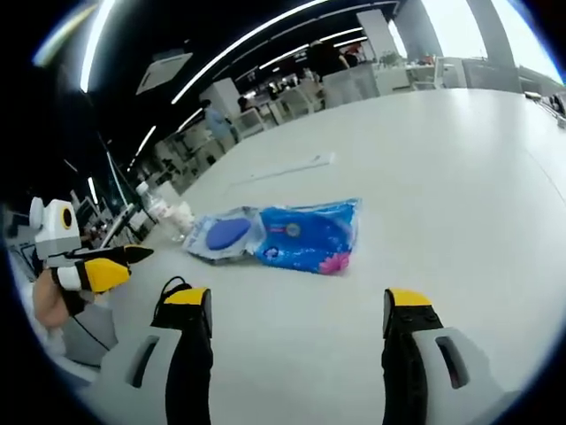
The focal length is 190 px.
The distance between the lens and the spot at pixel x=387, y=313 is eight centimetres.
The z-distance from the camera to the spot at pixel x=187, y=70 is two hundred eighty-five centimetres.
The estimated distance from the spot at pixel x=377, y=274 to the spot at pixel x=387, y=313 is eight centimetres.
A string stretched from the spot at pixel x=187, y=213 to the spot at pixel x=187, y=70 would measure four hundred fifty-one centimetres.
